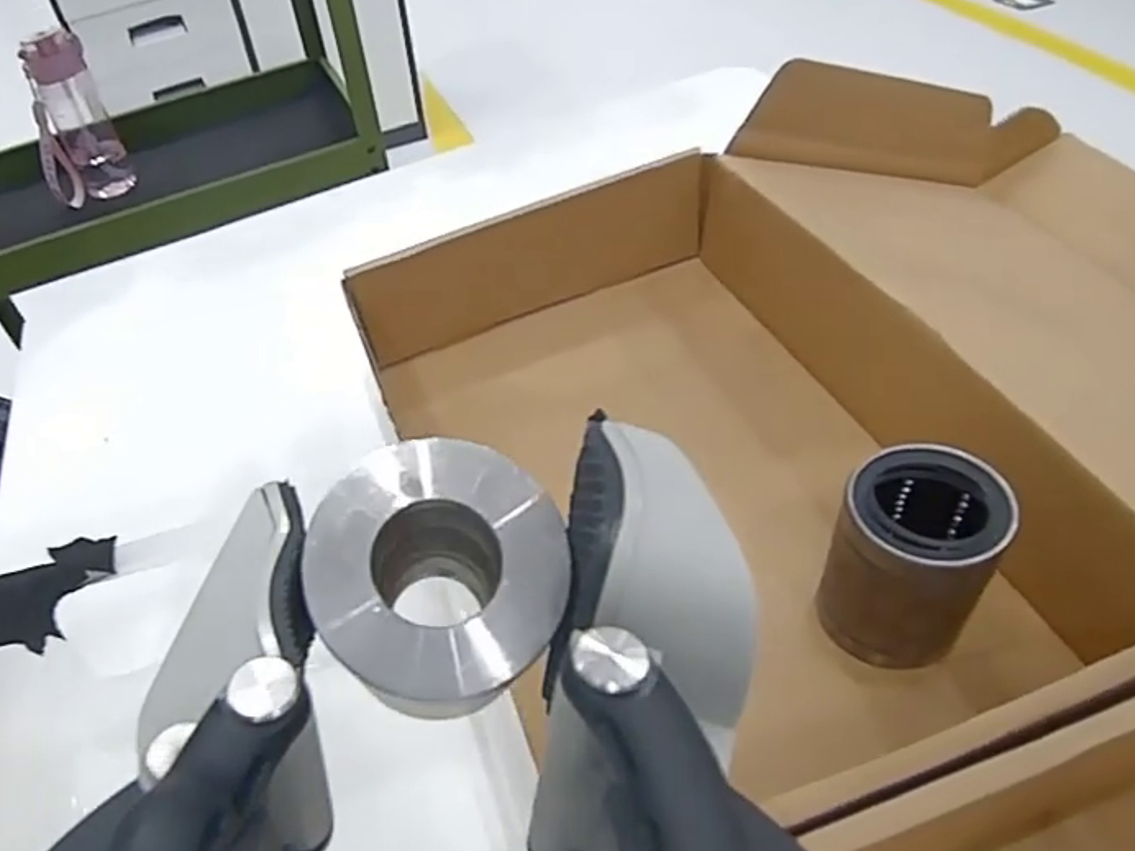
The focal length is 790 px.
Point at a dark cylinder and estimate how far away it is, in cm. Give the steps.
Position in the image: (917, 504)
Endpoints: (850, 654), (963, 452)
Apparent size = sqrt((963 - 850)^2 + (654 - 452)^2) = 231 px
Actual size ≈ 8.3 cm
Distance from the camera = focal length * actual size / apparent size = 790 * 8.3 / 231 = 28.4 cm
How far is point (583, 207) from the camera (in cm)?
41.9
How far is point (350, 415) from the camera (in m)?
0.442
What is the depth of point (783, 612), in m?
0.312
